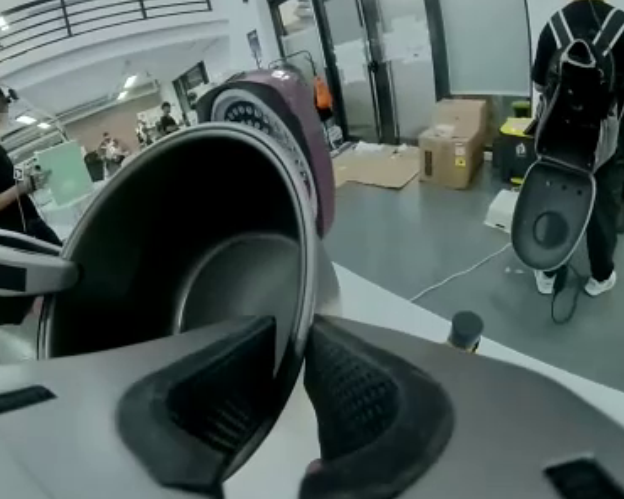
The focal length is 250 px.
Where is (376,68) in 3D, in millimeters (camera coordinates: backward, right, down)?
(-2616, 862, -2208)

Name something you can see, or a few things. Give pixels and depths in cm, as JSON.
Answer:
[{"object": "inner pot", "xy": [188, 253], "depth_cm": 21.1}]

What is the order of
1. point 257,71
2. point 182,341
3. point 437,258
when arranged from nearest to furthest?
point 182,341 < point 257,71 < point 437,258

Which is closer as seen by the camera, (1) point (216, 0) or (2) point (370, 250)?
(2) point (370, 250)

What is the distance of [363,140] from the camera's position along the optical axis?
11.336 feet

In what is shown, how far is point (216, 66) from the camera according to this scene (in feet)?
13.502

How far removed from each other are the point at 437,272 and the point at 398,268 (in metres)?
0.241

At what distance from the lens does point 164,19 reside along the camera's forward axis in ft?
8.330

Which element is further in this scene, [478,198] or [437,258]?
[478,198]

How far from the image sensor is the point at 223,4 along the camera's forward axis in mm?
2960

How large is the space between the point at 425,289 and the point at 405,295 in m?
0.127

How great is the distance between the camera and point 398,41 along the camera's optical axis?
7.328ft

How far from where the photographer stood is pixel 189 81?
5017 millimetres

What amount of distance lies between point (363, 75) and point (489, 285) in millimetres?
2870

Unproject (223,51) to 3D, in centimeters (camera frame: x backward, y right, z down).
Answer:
(-371.2, -168.4, -370.3)

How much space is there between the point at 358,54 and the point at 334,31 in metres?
0.504

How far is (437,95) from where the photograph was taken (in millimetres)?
2403

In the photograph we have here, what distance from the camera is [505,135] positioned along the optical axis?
176.8 cm
